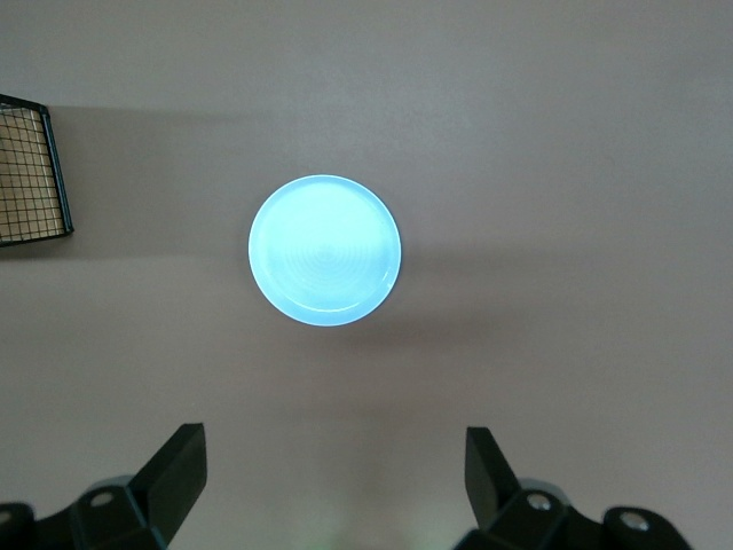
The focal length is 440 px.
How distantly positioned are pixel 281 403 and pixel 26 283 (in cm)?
37.1

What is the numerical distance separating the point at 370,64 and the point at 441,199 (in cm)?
17.5

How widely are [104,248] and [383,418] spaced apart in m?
0.427

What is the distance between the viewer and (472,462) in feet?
0.458

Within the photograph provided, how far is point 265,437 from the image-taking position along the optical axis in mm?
613

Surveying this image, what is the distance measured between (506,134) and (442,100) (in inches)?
3.34

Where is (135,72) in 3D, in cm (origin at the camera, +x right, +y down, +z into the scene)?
(-27.6, -24.1, 51.8)

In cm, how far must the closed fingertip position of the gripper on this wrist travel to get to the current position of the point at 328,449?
48.7

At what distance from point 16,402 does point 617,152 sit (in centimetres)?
85.7

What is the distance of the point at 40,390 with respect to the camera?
61.2 cm

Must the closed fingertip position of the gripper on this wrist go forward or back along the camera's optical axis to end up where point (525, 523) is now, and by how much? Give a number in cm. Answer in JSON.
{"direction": "back", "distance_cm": 6.6}

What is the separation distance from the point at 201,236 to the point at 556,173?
1.445 ft

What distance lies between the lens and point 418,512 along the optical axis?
0.629 metres

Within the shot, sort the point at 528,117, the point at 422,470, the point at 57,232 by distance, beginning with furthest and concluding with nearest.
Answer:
the point at 422,470 → the point at 57,232 → the point at 528,117

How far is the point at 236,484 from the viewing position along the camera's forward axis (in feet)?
2.071

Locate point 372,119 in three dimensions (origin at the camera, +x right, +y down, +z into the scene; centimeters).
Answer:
(0.4, -18.4, 51.8)

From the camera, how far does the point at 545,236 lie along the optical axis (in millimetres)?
539

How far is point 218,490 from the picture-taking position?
0.635 m

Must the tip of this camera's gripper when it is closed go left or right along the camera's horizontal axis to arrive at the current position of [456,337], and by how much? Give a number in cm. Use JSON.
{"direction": "right", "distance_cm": 12.3}

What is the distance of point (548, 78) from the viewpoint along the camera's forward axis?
1.642 ft

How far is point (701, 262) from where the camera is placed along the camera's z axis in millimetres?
537

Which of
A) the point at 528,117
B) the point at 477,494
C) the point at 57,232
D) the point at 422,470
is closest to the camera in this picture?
the point at 477,494

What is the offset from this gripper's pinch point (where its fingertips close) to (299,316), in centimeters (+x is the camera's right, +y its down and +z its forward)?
(-7.9, -0.8, 40.5)

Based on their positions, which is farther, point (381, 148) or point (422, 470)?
point (422, 470)

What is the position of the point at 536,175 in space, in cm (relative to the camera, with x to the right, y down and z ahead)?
(19.8, -12.0, 52.4)

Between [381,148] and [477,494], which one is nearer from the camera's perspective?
[477,494]

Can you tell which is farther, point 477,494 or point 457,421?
point 457,421
